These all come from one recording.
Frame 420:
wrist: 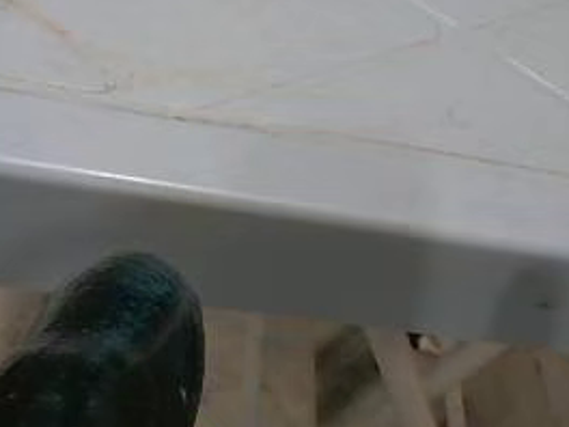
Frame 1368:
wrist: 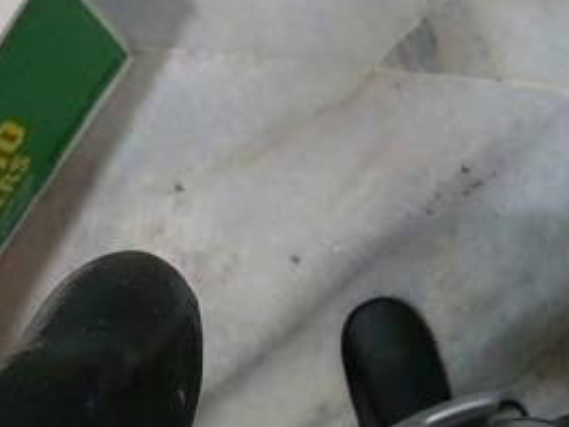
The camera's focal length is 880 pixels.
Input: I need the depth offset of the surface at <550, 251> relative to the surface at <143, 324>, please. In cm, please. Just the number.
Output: 53.7
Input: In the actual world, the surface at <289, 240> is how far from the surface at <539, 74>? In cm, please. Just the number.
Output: 21.7
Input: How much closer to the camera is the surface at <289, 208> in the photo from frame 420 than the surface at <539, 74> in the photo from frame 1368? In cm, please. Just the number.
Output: 39.9
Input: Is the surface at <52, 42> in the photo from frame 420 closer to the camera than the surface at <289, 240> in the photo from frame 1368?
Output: Yes
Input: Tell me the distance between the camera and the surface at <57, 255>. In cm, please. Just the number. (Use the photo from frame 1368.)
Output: 65.1
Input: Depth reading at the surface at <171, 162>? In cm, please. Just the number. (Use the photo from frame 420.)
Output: 22.5
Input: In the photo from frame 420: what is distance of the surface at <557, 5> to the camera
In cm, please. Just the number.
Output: 33.5
